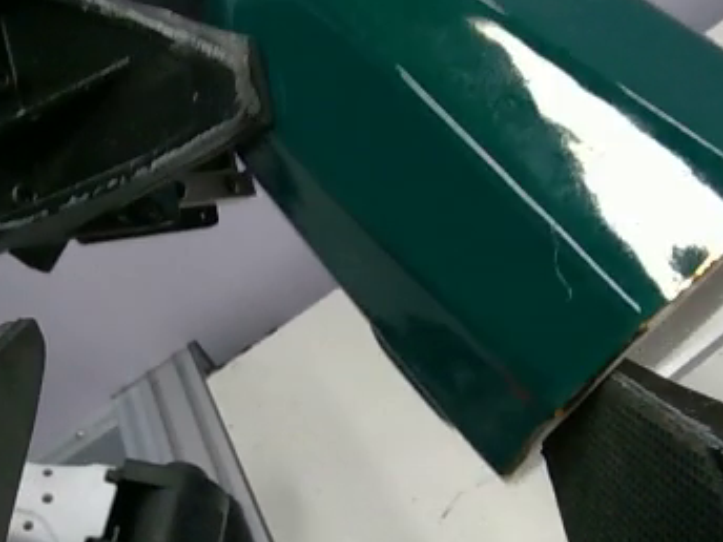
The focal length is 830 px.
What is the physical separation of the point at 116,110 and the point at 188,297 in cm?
62.1

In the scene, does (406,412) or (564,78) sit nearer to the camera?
(564,78)

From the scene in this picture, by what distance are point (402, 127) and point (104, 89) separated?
6.9 centimetres

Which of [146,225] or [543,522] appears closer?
[146,225]

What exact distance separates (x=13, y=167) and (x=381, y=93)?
93mm

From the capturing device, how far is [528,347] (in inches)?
4.72

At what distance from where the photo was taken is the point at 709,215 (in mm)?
115

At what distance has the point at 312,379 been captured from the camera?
713 mm

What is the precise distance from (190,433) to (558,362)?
0.644 metres

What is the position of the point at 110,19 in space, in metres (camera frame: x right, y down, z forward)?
(-0.051, -0.050, 0.160)

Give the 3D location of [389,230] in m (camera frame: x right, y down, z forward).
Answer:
(0.004, -0.007, 0.134)

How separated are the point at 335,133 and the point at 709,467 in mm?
78

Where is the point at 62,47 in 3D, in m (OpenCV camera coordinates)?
(-0.065, -0.048, 0.171)

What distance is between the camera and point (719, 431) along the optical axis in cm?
9.6

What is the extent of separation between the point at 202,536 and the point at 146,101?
1.255ft

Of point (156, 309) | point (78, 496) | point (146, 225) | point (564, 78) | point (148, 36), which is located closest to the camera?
point (564, 78)

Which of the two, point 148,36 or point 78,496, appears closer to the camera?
point 148,36

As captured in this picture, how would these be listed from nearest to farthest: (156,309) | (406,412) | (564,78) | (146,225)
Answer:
(564,78)
(146,225)
(406,412)
(156,309)

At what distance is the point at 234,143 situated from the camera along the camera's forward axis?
0.489ft

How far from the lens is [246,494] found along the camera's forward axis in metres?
0.651

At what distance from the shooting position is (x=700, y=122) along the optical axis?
0.121 m

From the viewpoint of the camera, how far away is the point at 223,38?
14.7 cm

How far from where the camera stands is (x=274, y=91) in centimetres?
14.6
